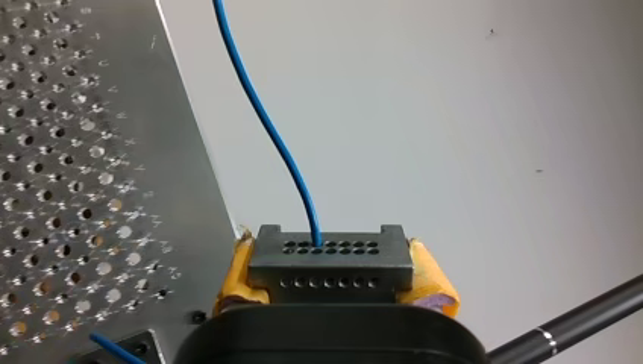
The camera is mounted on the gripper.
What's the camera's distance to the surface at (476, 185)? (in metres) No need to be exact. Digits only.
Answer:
0.42
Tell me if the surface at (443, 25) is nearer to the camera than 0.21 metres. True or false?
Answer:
false
